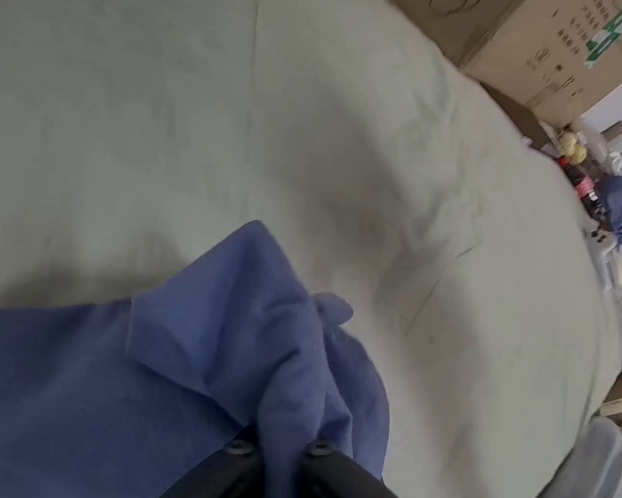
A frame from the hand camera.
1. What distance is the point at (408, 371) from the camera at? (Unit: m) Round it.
0.19m
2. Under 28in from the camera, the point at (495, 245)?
yes
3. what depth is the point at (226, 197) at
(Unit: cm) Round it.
19cm
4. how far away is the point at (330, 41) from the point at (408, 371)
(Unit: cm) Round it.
37cm
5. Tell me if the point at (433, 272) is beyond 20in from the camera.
no
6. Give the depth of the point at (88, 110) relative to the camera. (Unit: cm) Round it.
18cm
